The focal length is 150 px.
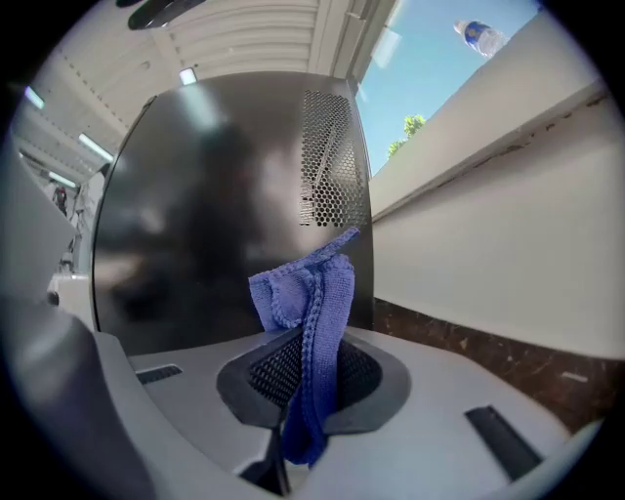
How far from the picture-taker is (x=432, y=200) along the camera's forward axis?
0.21 meters
